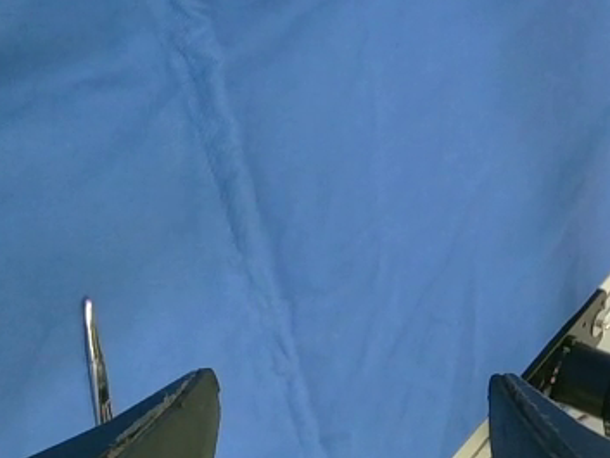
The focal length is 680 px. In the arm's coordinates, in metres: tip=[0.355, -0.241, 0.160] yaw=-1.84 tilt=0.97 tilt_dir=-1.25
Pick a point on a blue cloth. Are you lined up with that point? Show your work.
Blue cloth: at (334, 139)
Going straight down, the gripper lands at: (51, 250)
Error right in the picture: about 0.141 m
Error up in the picture: about 0.019 m
Picture right, in the arm's axes = (cos(yaw), sin(yaw)) = (cos(-1.84), sin(-1.84)) = (-0.266, -0.964)
Picture up, in the arm's axes = (-sin(yaw), cos(yaw)) = (0.964, -0.266)
Move = error right * picture right + error up * picture up = 0.141 * (-0.266, -0.964) + 0.019 * (0.964, -0.266) = (-0.019, -0.141) m
Target = tip + move = (0.355, -0.241) + (-0.019, -0.141) = (0.336, -0.382) m
Length of the move = sqrt((-0.019)^2 + (-0.141)^2) = 0.142 m
Lined up (within 0.02 m)? 0.142 >= 0.02, so no
